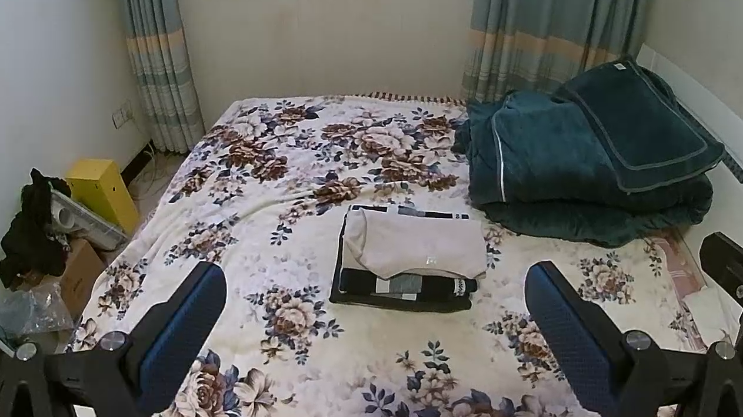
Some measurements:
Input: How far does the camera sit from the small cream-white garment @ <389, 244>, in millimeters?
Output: About 741 mm
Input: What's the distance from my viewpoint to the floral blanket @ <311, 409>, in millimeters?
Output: About 571 mm
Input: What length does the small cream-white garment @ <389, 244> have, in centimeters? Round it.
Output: About 30 cm
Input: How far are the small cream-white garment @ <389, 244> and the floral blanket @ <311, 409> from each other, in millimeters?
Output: About 386 mm
